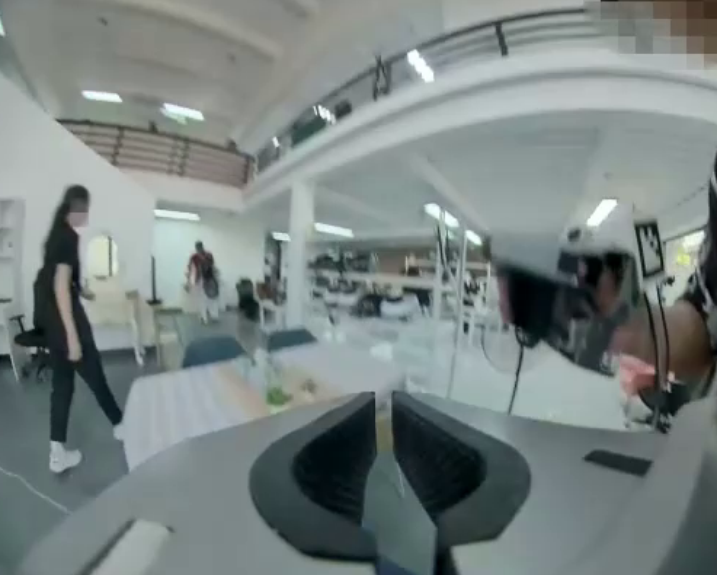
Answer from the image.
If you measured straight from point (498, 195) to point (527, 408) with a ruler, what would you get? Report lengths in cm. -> They're about 325.3 centimeters apart.
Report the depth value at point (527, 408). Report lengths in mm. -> Around 2031 millimeters.
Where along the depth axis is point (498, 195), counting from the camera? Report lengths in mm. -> The camera is 3117 millimeters from point (498, 195).
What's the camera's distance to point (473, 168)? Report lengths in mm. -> 2467 millimeters from the camera.
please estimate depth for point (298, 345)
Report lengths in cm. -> Around 138.6 centimeters.
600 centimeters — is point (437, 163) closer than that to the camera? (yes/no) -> yes
